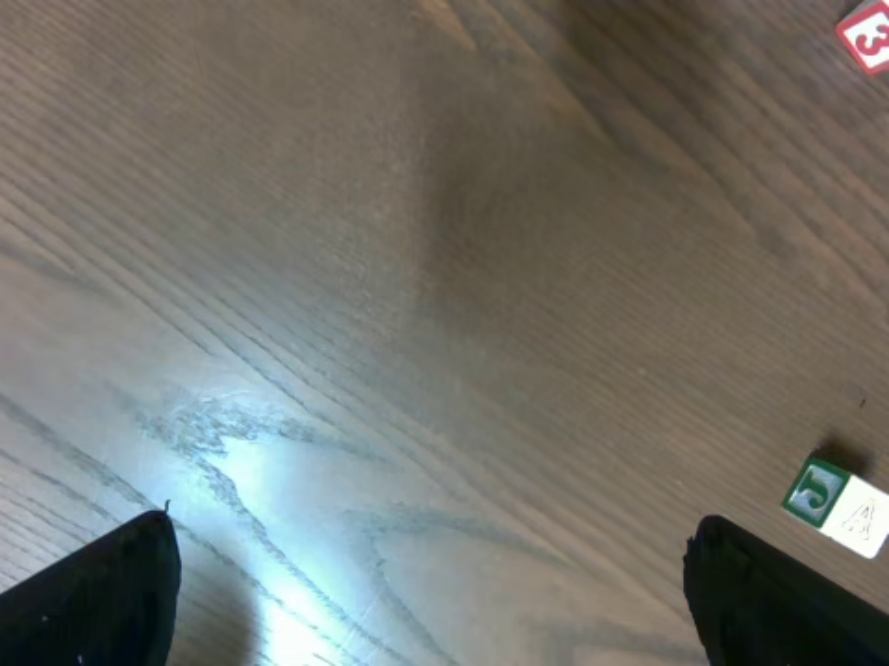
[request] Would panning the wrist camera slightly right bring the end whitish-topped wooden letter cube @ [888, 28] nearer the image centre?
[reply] Yes.
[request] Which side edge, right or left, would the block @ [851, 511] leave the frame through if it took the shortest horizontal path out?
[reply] Right.
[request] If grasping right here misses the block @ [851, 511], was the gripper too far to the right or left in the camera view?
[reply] Left.
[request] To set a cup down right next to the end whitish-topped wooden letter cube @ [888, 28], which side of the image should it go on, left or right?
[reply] Right.
